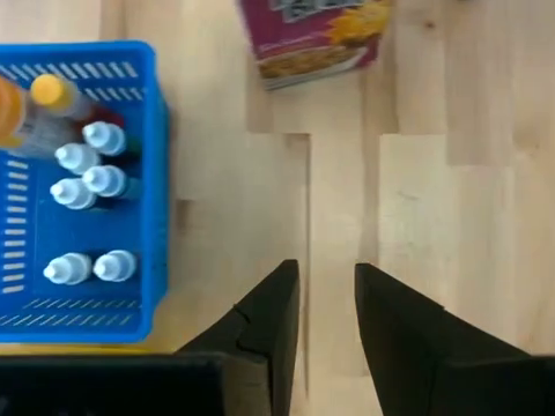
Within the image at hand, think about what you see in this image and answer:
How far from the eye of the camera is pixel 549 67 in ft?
0.78

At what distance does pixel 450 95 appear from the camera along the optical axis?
0.787 feet

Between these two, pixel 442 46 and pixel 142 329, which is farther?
pixel 442 46

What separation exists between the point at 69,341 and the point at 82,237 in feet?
0.27

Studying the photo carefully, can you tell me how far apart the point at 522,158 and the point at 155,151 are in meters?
0.23

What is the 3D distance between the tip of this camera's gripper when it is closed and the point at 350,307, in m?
0.14

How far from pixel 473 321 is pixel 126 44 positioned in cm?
25.7

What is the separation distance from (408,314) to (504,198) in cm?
20.4

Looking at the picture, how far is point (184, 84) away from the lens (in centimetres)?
25.4

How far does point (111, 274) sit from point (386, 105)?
195mm

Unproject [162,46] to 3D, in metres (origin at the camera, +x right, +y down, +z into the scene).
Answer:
(-0.078, -0.109, 0.257)

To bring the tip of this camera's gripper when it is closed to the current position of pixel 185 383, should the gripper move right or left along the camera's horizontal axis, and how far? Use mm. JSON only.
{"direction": "left", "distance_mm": 24}

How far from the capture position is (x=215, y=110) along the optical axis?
9.89 inches

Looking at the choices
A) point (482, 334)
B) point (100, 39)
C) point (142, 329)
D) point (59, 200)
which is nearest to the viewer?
point (482, 334)

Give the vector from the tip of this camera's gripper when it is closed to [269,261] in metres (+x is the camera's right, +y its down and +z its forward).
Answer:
(-0.019, 0.015, 0.133)

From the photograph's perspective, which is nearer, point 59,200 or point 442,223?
point 59,200

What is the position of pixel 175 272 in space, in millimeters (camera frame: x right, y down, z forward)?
(-66, 42, 246)

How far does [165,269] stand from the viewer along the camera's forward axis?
0.24 metres

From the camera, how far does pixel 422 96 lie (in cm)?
24.1

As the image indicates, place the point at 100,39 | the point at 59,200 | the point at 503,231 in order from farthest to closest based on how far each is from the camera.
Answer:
1. the point at 100,39
2. the point at 503,231
3. the point at 59,200

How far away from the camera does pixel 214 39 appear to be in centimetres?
25.4

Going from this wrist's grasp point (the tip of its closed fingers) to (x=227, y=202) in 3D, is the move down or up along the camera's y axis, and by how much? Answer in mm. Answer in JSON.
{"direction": "up", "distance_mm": 23}

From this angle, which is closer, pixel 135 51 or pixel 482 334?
pixel 482 334

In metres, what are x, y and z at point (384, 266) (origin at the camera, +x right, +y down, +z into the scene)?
(0.068, 0.037, 0.236)

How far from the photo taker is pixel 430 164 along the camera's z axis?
0.781 feet

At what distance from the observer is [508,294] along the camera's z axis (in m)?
0.23

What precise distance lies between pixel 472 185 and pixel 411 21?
0.12 metres
